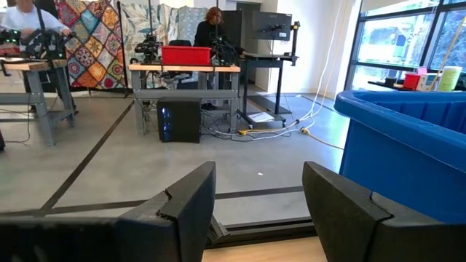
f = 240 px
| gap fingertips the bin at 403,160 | 12.9 centimeters |
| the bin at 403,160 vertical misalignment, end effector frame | down: 2.2 centimeters |
